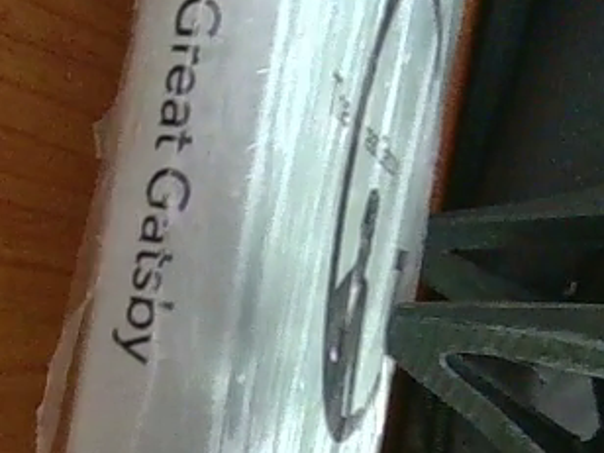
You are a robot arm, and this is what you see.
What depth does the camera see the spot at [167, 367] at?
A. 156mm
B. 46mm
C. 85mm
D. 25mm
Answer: C
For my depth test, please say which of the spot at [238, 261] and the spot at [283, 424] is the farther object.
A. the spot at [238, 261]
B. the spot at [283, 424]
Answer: B
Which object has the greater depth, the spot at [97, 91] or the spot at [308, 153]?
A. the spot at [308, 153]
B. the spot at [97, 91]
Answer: B
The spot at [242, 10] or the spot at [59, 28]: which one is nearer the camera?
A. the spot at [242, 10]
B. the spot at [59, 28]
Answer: A
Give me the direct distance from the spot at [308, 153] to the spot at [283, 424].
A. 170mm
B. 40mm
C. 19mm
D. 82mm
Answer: B
